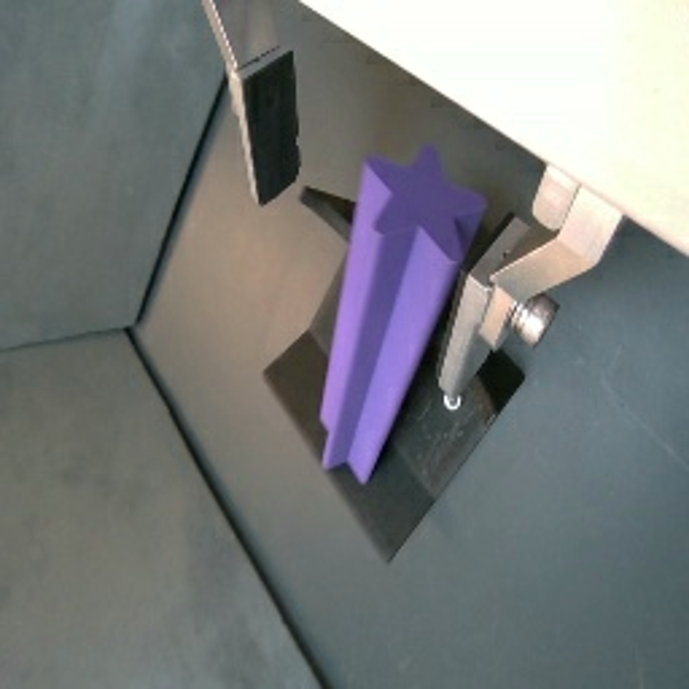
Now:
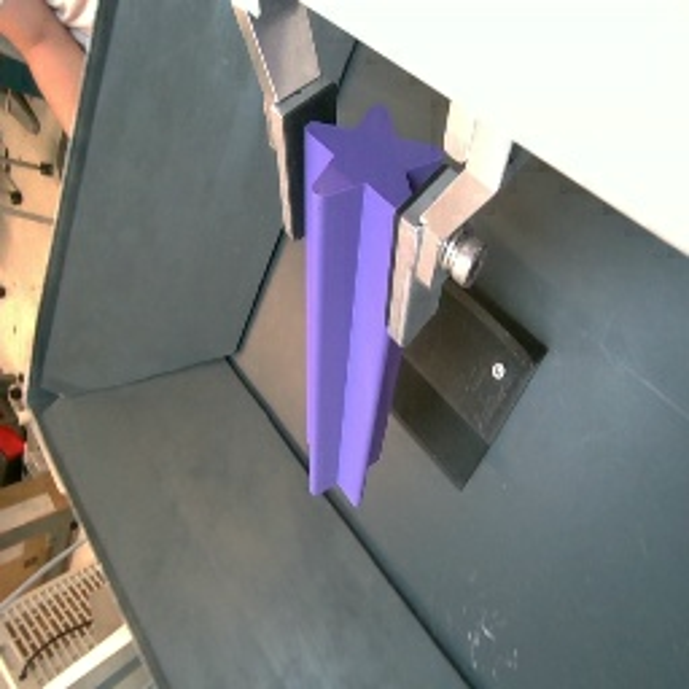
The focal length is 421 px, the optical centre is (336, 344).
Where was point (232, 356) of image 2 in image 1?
[134, 328]
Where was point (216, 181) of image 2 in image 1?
[97, 91]
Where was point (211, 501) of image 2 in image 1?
[83, 516]
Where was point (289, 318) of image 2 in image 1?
[197, 288]
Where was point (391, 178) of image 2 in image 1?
moved
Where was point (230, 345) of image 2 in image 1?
[128, 315]
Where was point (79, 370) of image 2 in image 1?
out of view
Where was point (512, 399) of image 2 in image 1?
[470, 442]
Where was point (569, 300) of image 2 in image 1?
[561, 308]
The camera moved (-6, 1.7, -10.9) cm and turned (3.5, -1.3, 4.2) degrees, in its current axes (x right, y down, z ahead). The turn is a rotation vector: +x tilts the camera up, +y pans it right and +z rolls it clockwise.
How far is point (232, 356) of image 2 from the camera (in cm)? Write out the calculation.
Same point in image 1: (134, 328)
Lens distortion: small
Corrected for the turn = (134, 328) rotated by (-3.5, 1.3, -4.2) degrees = (146, 368)
Shift in x = 146 - 232 = -86 px
Pixels from centre = 146 - 336 = -190 px
Depth = (focal length * move right - pixels from centre * move ahead) / shift = (421 * (-6) - (-190) * (-10.9)) / (-86) = (-2526 - 2071) / (-86) = -4597 / (-86) = 53.5 cm
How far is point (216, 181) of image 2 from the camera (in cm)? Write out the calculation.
Same point in image 1: (97, 91)
Lens distortion: small, but non-square pixels can throw off triangulation
Estimated depth: about 44.1 cm
